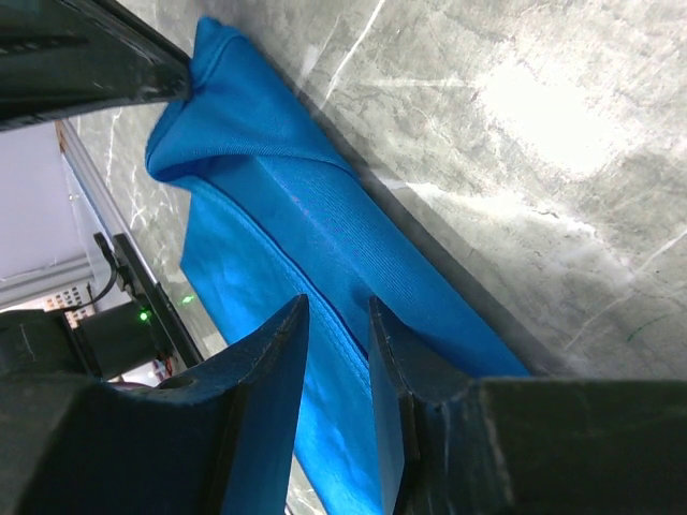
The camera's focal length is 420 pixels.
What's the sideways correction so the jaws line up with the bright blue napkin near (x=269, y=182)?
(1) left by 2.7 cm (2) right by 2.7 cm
1

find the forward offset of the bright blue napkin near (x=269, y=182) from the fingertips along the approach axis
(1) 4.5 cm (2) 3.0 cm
1

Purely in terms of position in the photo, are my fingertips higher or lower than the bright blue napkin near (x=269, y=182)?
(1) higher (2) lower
2

